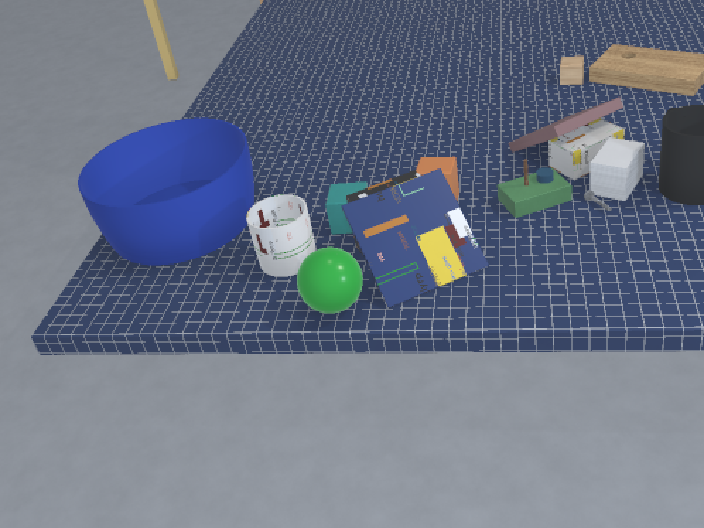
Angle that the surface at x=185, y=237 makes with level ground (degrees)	81°
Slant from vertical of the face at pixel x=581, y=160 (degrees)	0°
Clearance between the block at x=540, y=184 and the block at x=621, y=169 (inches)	1 inch
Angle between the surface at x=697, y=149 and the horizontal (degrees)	90°
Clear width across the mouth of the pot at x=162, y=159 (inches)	8 inches
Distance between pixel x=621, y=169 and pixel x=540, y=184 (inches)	3 inches
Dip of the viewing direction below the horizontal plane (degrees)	37°
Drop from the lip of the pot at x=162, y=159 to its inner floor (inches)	3 inches
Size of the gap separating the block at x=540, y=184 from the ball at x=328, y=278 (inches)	8 inches
